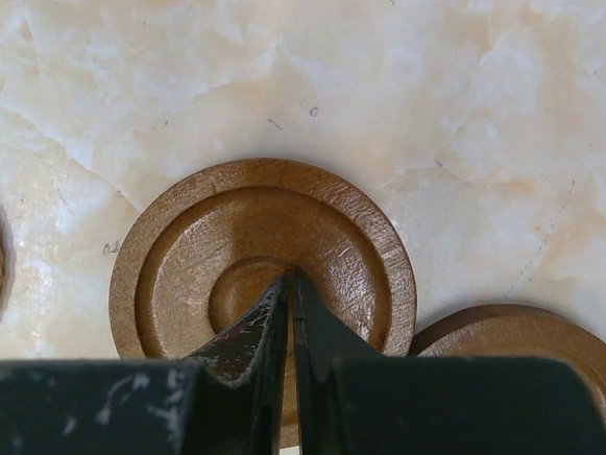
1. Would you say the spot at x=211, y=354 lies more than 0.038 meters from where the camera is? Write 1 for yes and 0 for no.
1
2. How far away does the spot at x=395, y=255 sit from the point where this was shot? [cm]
About 14.4 centimeters.
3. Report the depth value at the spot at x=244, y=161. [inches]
About 5.4 inches.
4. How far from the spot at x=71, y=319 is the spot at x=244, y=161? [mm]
About 91 millimeters.
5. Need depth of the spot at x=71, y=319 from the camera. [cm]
About 15.4 centimeters.
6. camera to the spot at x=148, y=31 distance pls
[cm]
About 13.8 centimeters.
